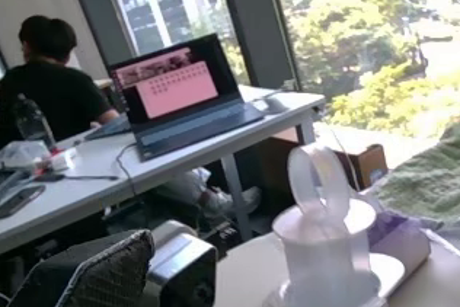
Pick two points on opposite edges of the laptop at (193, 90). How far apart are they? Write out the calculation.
Physical size ≈ 32.1 cm
Opposite edges: (129, 113), (233, 76)
Size in the image = √((233 - 129)² + (113 - 76)²) = 110 px
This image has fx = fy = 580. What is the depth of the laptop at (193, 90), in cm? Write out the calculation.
Distance from the camera = focal length × physical size / size in the image = 580 × 32.1 / 110 = 169.3 cm
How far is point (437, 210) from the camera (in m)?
0.704
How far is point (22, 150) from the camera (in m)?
1.612
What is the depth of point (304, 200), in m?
0.245
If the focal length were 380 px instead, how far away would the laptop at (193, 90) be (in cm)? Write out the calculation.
Distance from the camera = focal length × physical size / size in the image = 380 × 32.1 / 110 = 110.9 cm
